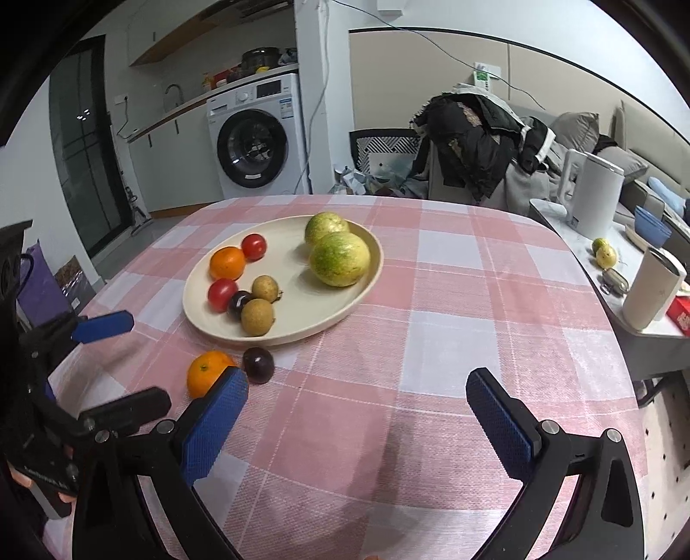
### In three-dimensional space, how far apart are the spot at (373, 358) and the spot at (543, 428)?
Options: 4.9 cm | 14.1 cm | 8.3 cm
14.1 cm

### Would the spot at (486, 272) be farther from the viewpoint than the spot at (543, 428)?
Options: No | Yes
Yes

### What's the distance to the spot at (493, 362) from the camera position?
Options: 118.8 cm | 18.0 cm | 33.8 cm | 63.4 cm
18.0 cm

